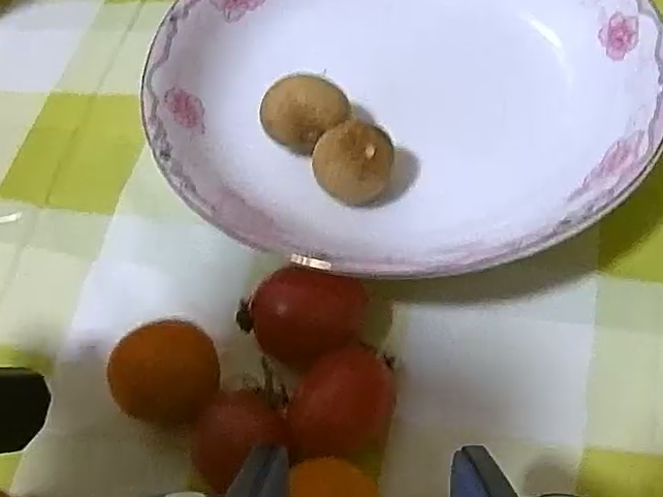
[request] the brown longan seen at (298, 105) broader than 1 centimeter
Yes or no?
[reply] Yes.
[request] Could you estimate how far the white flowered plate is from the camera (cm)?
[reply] 27.6 centimeters.
